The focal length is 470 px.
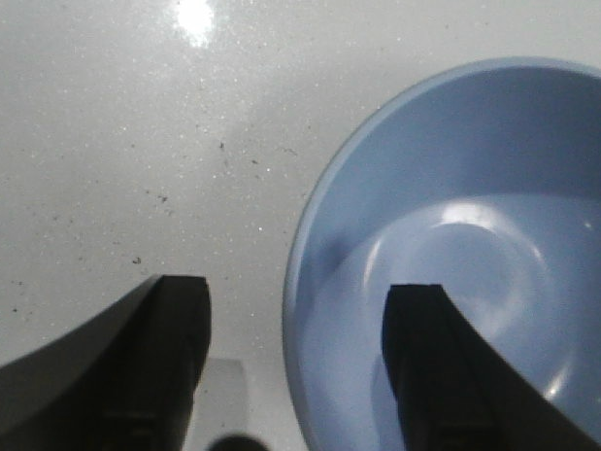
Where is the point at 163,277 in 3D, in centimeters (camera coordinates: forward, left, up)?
(11.1, 3.2, -1.2)

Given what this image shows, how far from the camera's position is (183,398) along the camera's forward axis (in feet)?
0.30

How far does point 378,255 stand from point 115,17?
0.13 m

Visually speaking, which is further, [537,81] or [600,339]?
[600,339]

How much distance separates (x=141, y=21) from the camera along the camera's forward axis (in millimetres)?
175

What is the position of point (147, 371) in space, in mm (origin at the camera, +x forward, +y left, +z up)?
(84, 27, -25)

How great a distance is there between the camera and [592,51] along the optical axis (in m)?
0.19

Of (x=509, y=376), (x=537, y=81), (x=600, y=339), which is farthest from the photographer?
(x=600, y=339)

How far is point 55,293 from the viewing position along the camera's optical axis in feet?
0.54

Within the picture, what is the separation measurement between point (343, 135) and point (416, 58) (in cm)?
4.3

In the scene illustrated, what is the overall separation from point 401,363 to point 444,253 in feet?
0.29

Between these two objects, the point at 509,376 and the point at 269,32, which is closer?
the point at 509,376

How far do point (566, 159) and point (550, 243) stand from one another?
0.03 meters

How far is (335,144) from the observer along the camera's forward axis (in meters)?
0.18

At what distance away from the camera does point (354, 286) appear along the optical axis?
168mm

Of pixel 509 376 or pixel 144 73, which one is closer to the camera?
pixel 509 376

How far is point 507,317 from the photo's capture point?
0.18 m

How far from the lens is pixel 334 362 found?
15.7 centimetres

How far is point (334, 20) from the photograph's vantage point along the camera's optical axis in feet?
0.60

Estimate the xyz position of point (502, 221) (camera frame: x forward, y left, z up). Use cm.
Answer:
(17.9, -7.6, 0.2)

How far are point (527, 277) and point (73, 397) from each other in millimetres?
159

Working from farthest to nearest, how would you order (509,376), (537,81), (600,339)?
(600,339) > (537,81) > (509,376)

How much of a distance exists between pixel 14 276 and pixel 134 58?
8.6 cm
